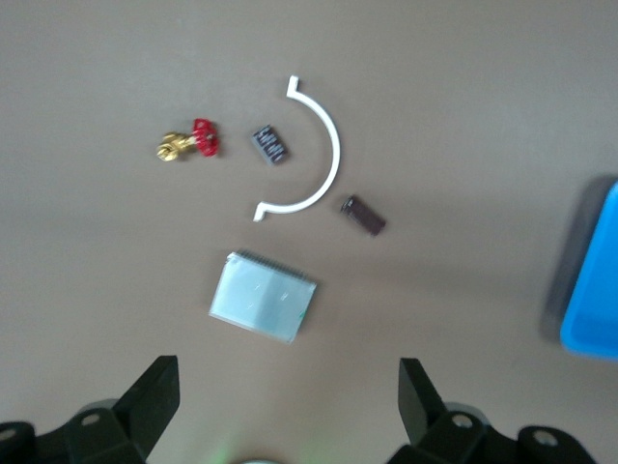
Q1. If the image were spun half a turn in its own plane, would the brown cylinder at pixel (364, 216) lie to the left or right of the red valve handle?
A: right
B: left
A1. B: left

Q2. Suppose the brown cylinder at pixel (364, 216) was accidentally set down in the electrolytic capacitor's spot. To return it, should it go left or right in this view?
A: right
B: left
A2. A: right

Q3. Trimming one side off the image so that the red valve handle is cut out, which side goes, the right or left?
A: right
B: left
A3. B: left

